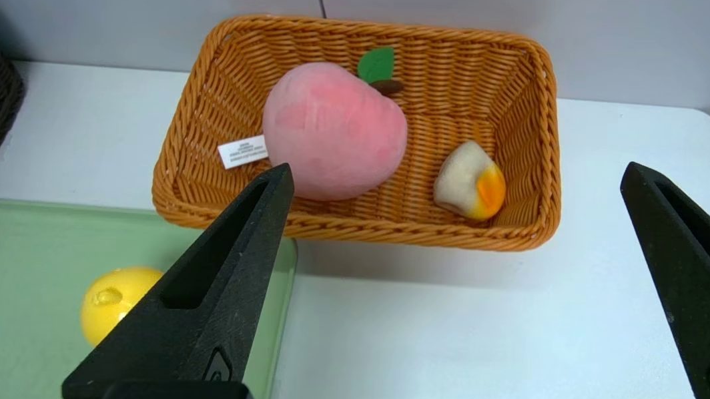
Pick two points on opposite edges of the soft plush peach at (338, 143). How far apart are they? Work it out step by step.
Physical size: about 11.7 cm
Edges: (268, 97), (389, 177)
Size in the image = sqrt((389 - 268)^2 + (177 - 97)^2) = 145 px
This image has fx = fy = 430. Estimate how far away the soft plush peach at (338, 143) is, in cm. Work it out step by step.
Depth = focal length * physical size / size in the image = 430 * 11.7 / 145 = 34.7 cm
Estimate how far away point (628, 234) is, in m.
0.399
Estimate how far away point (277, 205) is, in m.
0.107
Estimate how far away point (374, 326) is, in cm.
36.0
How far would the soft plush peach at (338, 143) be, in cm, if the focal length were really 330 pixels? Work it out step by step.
Depth = focal length * physical size / size in the image = 330 * 11.7 / 145 = 26.6 cm
